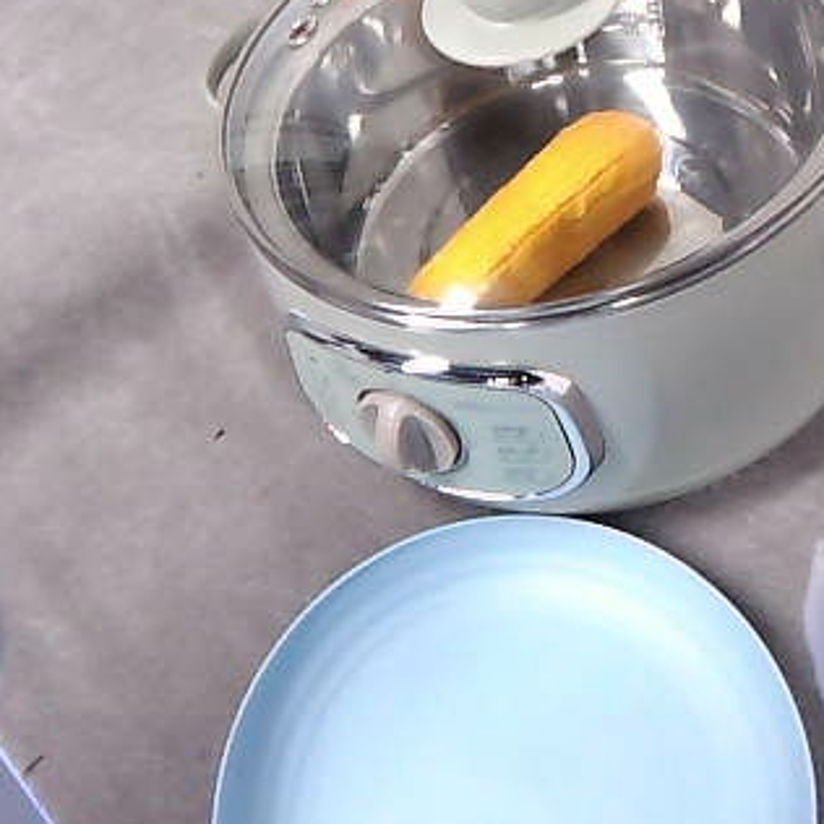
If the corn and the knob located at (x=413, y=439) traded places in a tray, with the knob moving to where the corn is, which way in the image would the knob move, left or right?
Right.

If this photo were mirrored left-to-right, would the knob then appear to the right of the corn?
Yes.

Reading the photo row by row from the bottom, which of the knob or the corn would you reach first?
The knob.

